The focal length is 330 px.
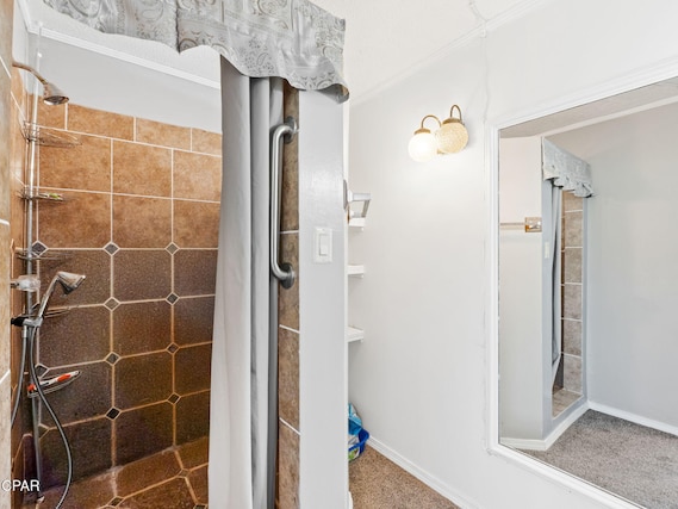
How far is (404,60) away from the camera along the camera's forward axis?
1848 mm

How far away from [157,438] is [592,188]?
260cm

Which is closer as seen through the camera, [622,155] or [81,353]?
[622,155]

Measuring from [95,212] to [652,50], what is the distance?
8.19ft

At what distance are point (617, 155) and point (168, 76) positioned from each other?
2382mm

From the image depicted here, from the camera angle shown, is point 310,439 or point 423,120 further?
point 423,120

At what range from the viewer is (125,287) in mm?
1826

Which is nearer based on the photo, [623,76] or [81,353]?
[623,76]

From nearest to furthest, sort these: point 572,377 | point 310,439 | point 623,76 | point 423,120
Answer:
point 310,439
point 623,76
point 572,377
point 423,120

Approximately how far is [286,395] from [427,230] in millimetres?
1188

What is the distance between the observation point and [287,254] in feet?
3.49

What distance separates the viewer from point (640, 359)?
1.31 m

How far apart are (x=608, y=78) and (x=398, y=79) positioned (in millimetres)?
1059

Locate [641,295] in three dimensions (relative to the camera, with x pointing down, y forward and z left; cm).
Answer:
(16, 130, -119)

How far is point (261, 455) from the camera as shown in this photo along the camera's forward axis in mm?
1029

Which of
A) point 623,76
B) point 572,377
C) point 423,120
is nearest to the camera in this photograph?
point 623,76

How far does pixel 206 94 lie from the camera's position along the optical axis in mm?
2115

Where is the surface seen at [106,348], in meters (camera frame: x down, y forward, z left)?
(0.51, 1.76, 1.26)

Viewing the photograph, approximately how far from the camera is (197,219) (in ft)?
6.83

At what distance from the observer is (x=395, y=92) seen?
79.8 inches

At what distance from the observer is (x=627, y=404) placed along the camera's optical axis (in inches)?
52.9

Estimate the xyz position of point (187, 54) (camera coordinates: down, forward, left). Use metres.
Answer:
(-1.17, 1.90, 0.88)

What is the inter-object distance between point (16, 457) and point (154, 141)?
165 cm
